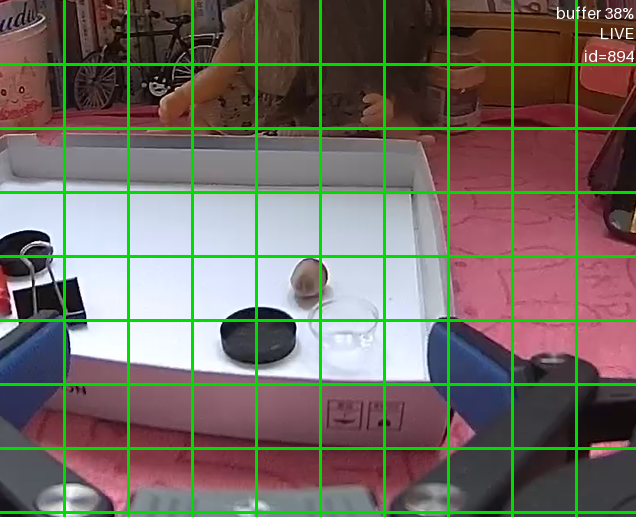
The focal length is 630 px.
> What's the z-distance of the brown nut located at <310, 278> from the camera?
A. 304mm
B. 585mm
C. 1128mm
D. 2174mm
A. 304mm
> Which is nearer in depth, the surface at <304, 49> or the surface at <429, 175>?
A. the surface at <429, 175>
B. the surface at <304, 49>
A. the surface at <429, 175>
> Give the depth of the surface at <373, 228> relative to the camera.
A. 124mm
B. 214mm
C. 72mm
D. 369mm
D. 369mm
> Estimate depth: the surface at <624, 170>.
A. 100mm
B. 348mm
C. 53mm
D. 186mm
B. 348mm
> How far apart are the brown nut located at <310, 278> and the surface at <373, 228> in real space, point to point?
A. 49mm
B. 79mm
B. 79mm
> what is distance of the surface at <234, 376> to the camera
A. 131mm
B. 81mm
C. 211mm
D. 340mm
C. 211mm
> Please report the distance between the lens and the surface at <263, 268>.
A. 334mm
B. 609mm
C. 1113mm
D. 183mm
A. 334mm
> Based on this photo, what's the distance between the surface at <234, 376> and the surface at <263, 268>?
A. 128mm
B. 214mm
A. 128mm
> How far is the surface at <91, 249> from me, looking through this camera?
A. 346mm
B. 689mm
A. 346mm
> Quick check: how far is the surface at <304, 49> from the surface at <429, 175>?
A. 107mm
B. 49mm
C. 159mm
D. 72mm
C. 159mm
